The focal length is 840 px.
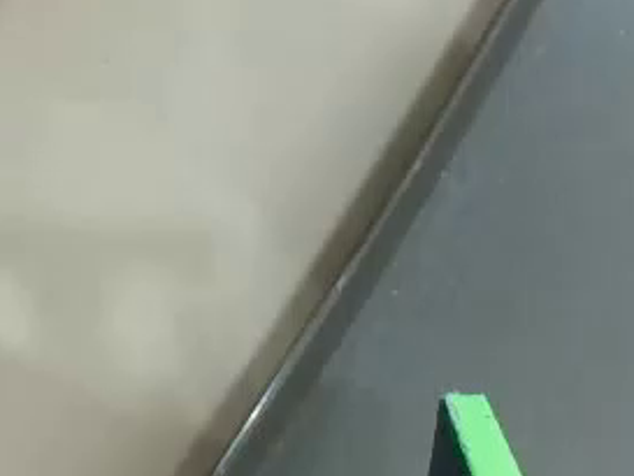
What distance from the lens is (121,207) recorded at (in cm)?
24.6

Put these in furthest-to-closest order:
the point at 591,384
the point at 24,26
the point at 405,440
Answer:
the point at 591,384 > the point at 405,440 > the point at 24,26

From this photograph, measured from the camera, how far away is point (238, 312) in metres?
0.254

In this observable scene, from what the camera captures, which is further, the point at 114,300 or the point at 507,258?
the point at 507,258

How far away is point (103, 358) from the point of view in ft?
0.792

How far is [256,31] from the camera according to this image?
0.858 ft

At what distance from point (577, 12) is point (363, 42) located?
3.41 inches

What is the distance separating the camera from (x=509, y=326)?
277mm

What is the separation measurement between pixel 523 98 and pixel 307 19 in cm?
8.1

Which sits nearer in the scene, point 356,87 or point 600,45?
point 356,87

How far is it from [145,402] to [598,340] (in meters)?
0.157

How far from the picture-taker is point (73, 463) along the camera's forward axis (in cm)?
23.7

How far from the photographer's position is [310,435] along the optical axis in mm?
255

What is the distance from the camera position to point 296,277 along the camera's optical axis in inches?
10.23

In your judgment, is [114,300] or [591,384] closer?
[114,300]

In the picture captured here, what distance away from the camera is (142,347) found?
0.245 meters

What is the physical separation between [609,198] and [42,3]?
8.08 inches

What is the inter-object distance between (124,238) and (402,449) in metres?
0.110

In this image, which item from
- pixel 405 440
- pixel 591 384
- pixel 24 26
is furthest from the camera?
pixel 591 384

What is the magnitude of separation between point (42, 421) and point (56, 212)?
0.204 feet

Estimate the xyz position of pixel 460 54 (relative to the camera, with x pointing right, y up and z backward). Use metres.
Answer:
(0.050, 0.063, -0.282)

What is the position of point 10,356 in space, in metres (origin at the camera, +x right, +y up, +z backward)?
(-0.089, -0.036, -0.234)

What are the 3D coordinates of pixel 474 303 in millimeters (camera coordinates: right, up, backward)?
(52, -22, -273)
